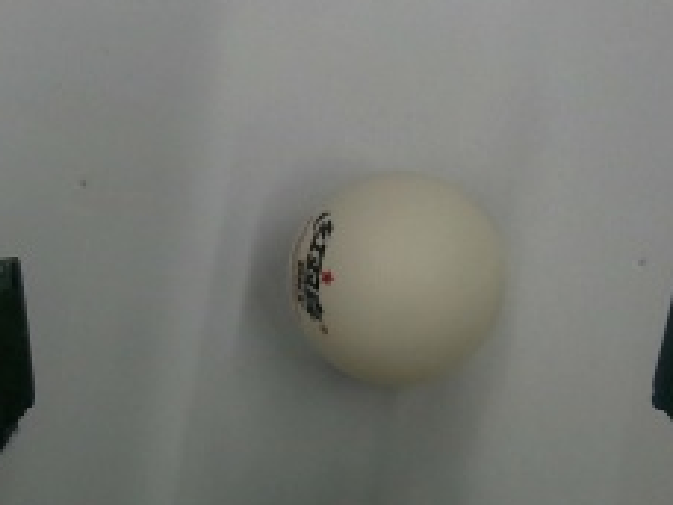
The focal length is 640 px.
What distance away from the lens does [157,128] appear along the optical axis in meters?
0.147

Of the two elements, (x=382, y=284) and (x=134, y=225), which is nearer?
(x=382, y=284)

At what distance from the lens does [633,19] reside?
0.489 ft

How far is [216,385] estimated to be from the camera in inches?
5.68

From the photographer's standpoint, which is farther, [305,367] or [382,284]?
[305,367]

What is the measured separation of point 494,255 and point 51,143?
10.4 cm

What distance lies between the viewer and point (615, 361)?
5.75 inches

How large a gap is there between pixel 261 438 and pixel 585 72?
0.363 feet

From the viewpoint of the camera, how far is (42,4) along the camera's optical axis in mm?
148

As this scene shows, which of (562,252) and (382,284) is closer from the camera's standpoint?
(382,284)

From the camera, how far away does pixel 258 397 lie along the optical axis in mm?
144

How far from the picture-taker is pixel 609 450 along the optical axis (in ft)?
0.477

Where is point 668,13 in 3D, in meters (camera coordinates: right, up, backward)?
(0.075, 0.054, -0.149)

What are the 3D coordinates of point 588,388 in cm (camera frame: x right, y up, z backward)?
(5.5, -3.0, -14.6)

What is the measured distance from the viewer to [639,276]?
14.7cm

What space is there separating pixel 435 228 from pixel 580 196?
53mm

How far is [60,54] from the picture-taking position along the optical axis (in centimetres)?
14.7

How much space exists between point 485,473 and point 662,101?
0.092m

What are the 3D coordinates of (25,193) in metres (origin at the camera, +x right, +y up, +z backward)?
(-0.074, 0.014, -0.145)

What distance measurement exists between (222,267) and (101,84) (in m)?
0.053

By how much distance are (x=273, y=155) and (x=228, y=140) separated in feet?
0.036
